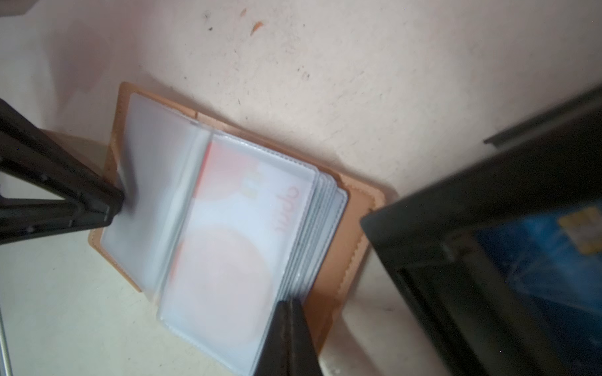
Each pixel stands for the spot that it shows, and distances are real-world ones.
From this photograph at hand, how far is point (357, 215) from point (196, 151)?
81 mm

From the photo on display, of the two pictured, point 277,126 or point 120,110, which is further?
point 120,110

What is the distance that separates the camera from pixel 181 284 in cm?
11.0

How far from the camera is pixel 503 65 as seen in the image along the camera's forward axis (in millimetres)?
85

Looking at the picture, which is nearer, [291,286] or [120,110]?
[291,286]

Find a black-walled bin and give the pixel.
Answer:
[431, 228]

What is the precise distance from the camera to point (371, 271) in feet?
0.315

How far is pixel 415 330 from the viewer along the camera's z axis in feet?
0.298

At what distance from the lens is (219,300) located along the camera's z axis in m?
0.103

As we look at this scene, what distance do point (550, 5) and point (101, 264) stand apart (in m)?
0.250

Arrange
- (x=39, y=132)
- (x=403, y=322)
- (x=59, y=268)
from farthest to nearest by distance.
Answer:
(x=59, y=268) → (x=39, y=132) → (x=403, y=322)

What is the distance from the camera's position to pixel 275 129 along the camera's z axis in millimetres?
107

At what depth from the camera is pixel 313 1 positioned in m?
0.104

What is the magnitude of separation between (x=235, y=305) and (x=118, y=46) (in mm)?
172

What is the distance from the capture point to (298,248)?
9.4 cm

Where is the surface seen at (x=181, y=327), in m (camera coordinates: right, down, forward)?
(-0.061, 0.066, 0.111)

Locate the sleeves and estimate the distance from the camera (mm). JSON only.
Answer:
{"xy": [324, 207], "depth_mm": 93}

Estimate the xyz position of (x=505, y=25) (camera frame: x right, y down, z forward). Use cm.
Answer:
(7.5, -5.6, 8.5)

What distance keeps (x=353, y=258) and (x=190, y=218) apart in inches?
3.08
